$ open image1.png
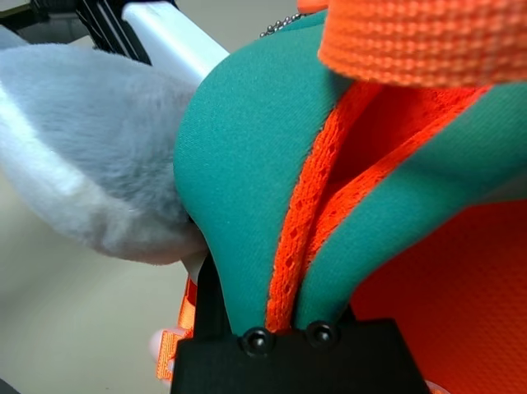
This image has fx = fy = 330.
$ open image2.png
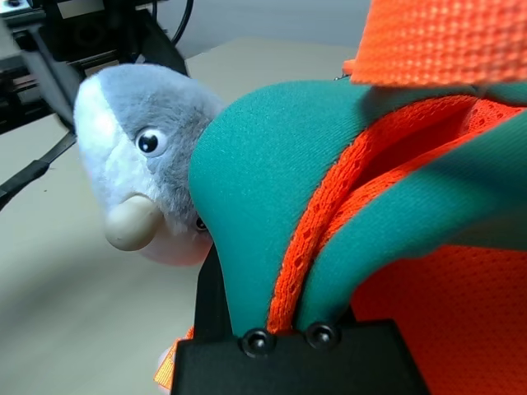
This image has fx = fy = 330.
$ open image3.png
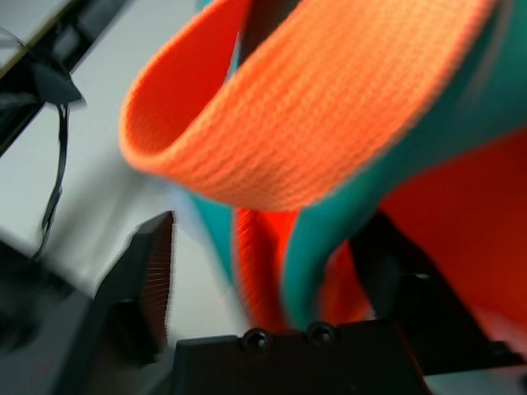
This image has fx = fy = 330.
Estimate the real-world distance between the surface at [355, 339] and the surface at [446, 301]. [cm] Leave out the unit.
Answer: 2.5
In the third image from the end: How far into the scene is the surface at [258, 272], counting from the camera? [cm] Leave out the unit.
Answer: 6.9
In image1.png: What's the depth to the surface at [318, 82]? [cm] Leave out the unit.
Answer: 6.6
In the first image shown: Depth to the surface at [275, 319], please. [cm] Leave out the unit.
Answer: 6.9
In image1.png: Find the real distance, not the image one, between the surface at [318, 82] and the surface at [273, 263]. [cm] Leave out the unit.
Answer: 3.8
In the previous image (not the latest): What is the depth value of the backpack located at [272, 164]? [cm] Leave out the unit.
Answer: 7.2
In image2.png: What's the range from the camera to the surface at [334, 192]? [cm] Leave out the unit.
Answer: 6.7
